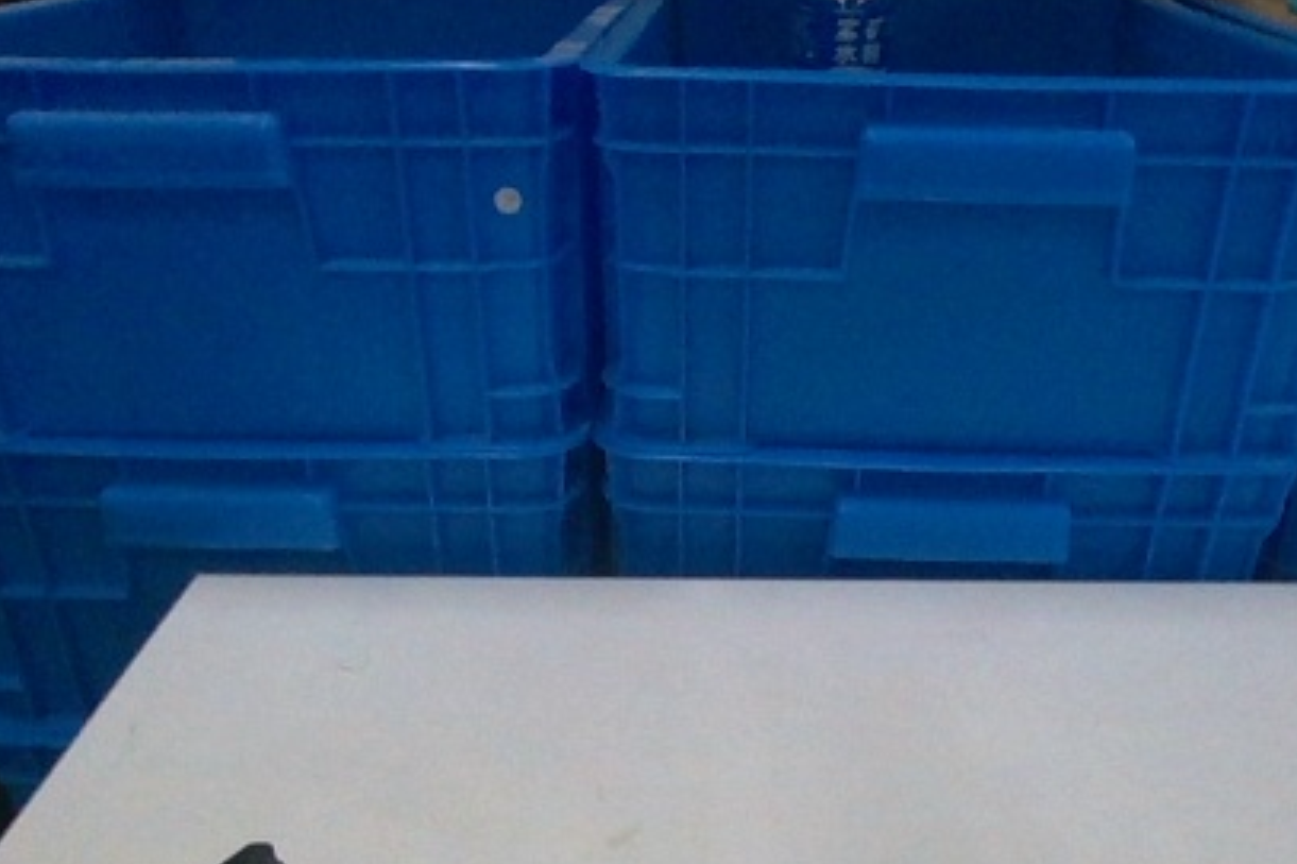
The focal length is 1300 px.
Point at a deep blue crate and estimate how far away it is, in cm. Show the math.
Pixel: (689, 511)
Opposite edges: (611, 506), (1273, 528)
Size in the image = √((1273 − 611)² + (528 − 506)²) = 662 px
True size ≈ 30.0 cm
Distance from the camera = focal length × true size ÷ size in the image = 1300 × 30.0 ÷ 662 = 58.9 cm
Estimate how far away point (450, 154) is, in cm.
49.5
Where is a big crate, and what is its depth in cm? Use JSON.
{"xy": [259, 208], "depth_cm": 50.1}
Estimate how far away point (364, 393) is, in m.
0.544
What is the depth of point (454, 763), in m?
0.462
